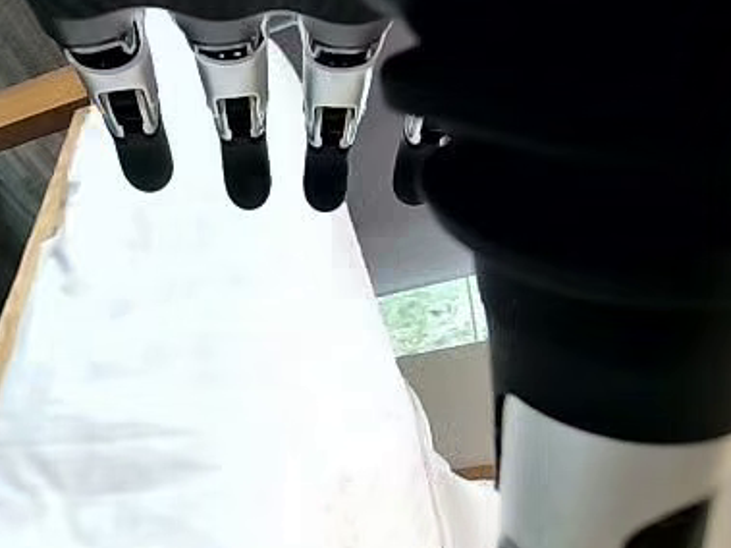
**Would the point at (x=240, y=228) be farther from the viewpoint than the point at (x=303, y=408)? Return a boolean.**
true

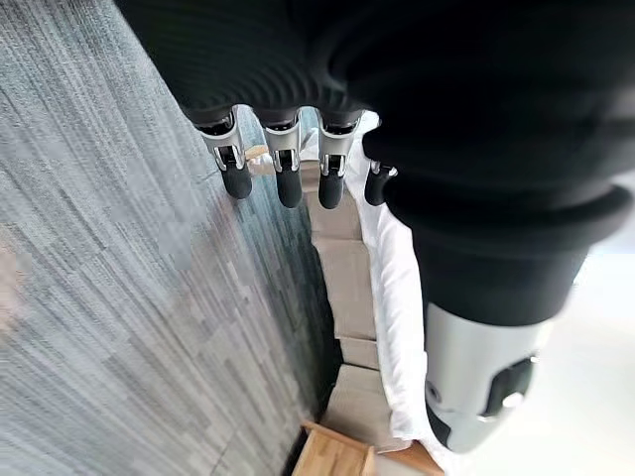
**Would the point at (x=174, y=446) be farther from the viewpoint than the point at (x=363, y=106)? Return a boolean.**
true

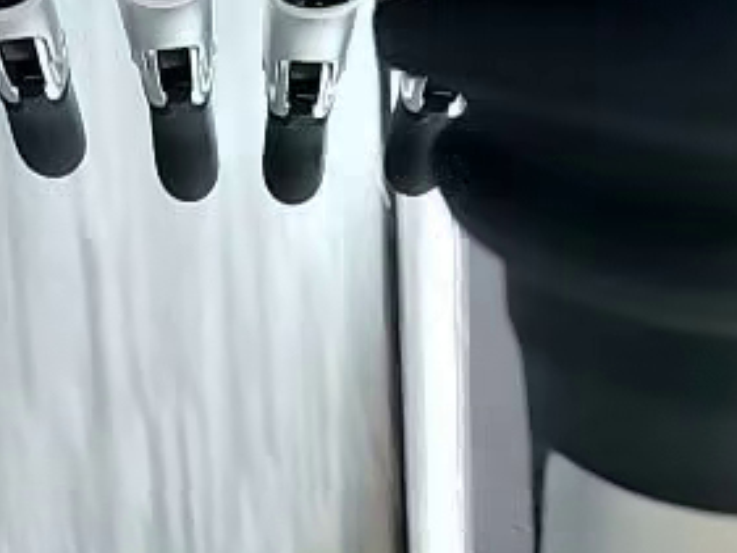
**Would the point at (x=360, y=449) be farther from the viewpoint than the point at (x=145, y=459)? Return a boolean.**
true

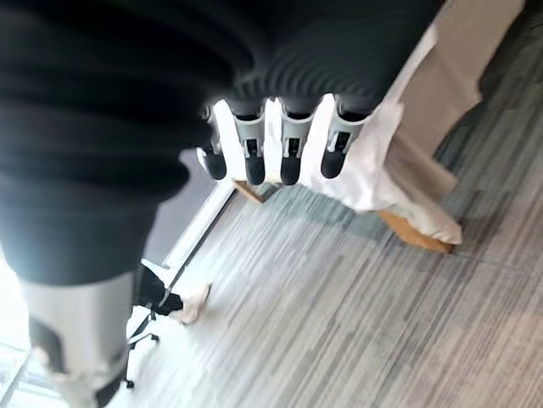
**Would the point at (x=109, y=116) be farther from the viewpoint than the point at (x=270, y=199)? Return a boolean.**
false

